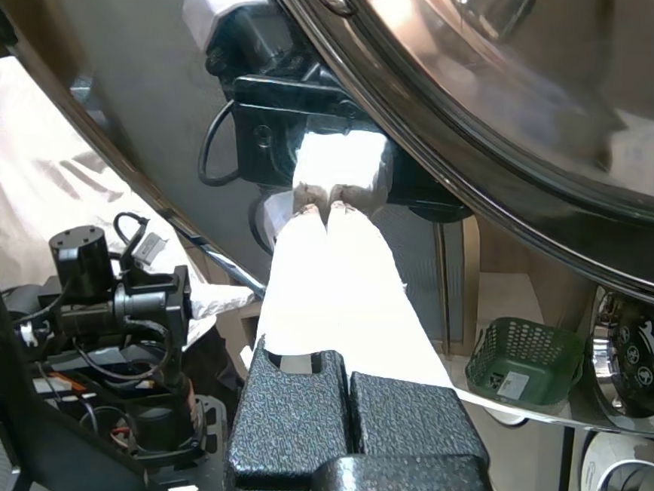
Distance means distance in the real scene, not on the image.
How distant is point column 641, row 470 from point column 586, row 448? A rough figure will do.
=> Looks like 13 cm.
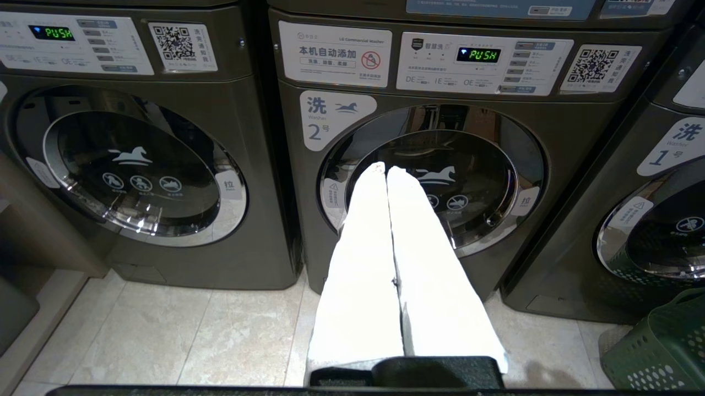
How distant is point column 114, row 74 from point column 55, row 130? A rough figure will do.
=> Looks like 27 cm.
